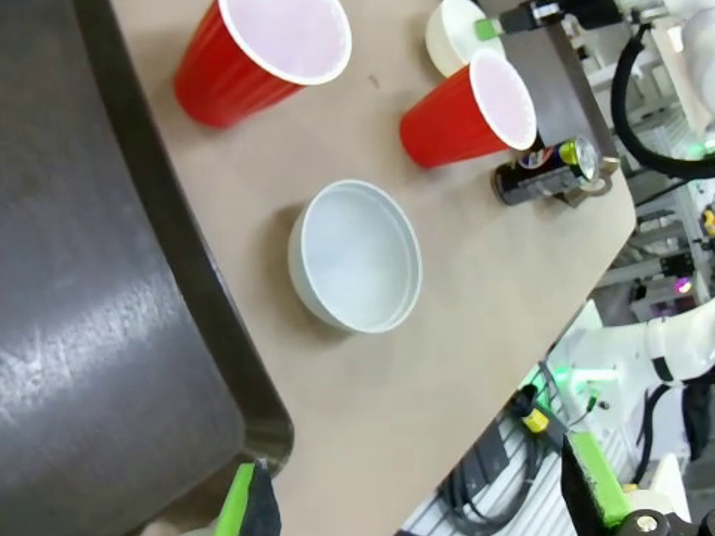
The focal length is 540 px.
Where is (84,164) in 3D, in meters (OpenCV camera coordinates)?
(-0.177, -0.066, 0.315)

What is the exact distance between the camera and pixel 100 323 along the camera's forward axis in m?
0.308

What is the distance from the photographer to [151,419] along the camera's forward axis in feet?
1.055

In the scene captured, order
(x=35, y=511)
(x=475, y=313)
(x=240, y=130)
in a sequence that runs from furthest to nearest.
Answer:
1. (x=475, y=313)
2. (x=240, y=130)
3. (x=35, y=511)

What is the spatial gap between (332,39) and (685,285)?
7.742 ft

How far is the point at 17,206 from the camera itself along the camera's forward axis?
10.94 inches

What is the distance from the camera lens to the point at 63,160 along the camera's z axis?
0.304m

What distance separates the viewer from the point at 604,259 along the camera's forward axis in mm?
752

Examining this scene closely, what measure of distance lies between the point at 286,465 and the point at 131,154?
0.799 feet

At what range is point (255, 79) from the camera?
0.311m

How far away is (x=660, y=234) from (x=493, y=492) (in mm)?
1828

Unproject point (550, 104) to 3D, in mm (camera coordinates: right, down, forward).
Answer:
(279, -237, 726)

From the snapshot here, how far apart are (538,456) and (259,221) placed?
0.803m

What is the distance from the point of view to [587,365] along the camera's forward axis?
0.956m

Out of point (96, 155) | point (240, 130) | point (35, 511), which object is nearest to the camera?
point (35, 511)

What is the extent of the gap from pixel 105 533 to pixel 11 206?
0.674ft

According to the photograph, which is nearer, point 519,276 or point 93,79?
point 93,79

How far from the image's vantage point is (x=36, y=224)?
11.27 inches

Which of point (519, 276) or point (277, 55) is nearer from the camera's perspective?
point (277, 55)

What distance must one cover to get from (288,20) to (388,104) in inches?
8.16

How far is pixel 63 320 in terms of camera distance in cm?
29.1

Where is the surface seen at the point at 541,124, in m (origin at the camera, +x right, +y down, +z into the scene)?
(0.253, -0.198, 0.697)

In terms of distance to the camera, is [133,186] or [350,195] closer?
[133,186]
